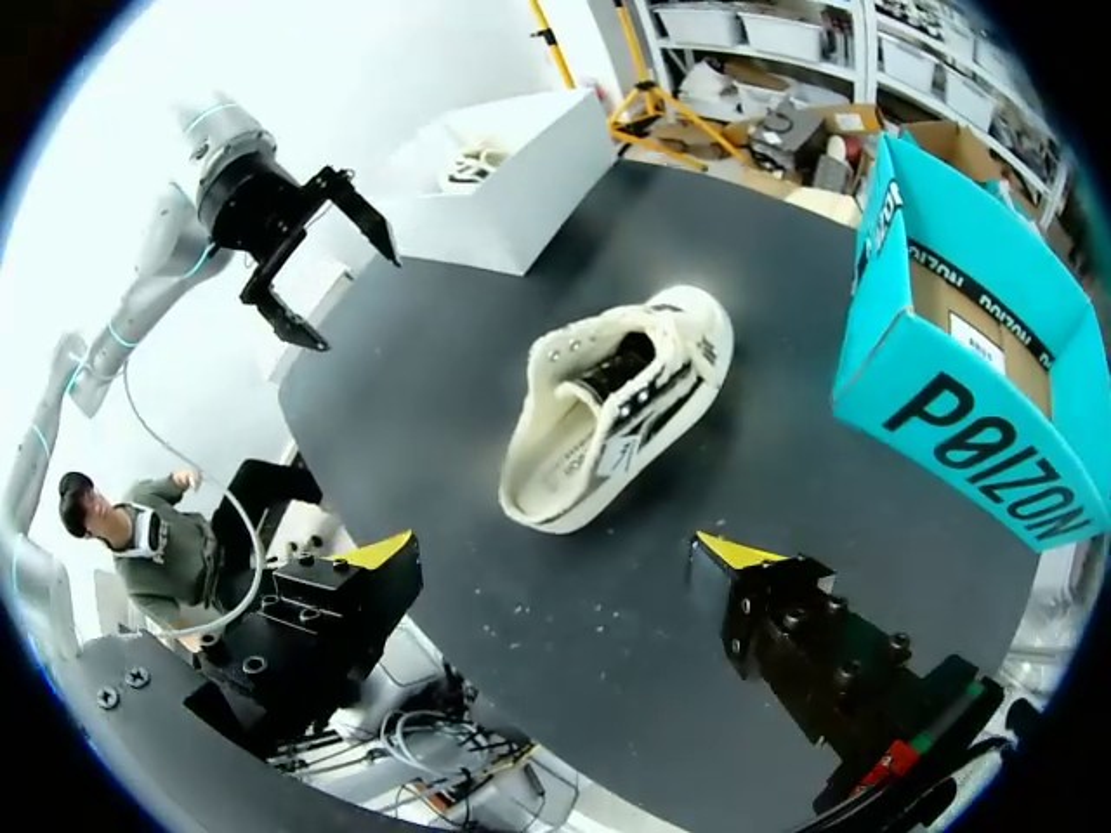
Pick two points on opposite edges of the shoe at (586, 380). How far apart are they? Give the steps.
Actual size ~ 12.8 cm
Opposite edges: (545, 337), (656, 455)
Size in pixels = sqrt((656 - 545)**2 + (455 - 337)**2) = 162 px
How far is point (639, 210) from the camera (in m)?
0.432
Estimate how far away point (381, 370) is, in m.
0.475
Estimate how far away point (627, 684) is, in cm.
24.0
